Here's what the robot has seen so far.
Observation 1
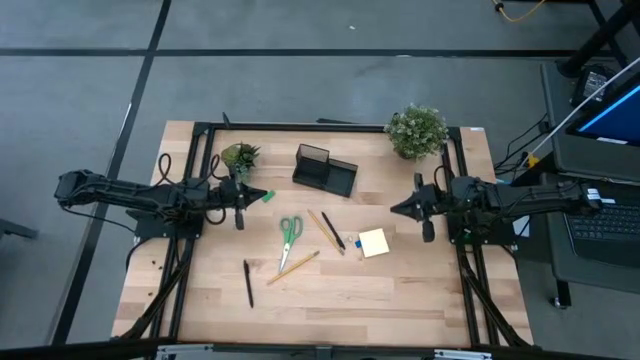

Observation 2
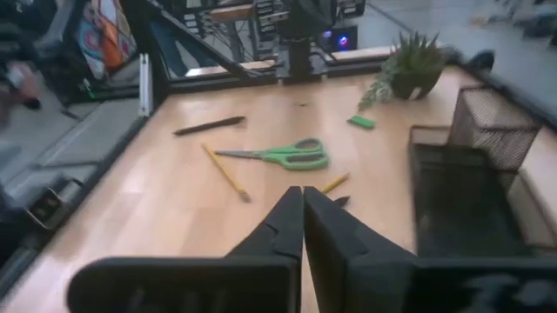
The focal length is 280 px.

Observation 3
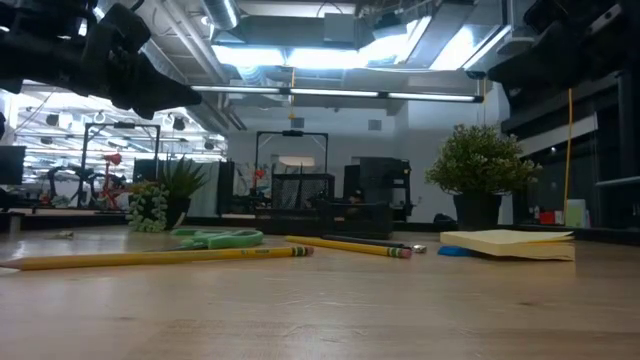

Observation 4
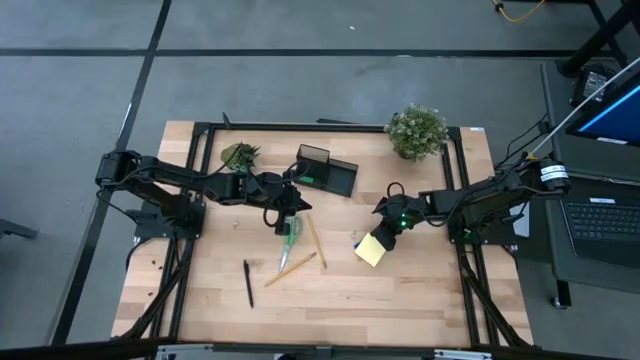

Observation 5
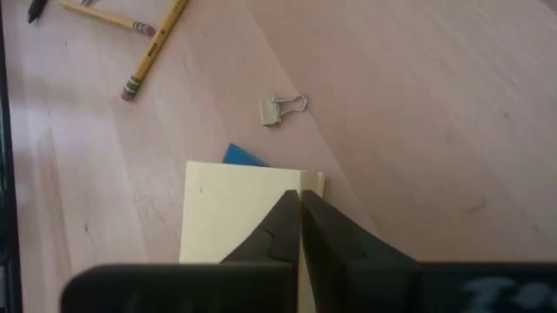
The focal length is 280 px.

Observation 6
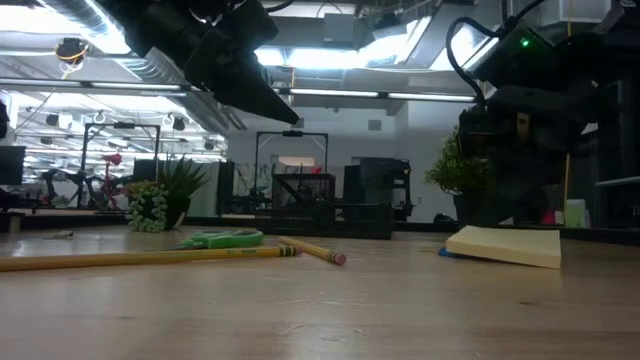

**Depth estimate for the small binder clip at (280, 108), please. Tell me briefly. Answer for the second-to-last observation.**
About 14.9 centimeters.

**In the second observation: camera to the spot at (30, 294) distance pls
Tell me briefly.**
About 30.9 centimeters.

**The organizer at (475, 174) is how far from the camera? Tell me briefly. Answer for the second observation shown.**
Depth: 32.3 centimeters.

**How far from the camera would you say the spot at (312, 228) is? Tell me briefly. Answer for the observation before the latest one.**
8.5 centimeters from the camera.

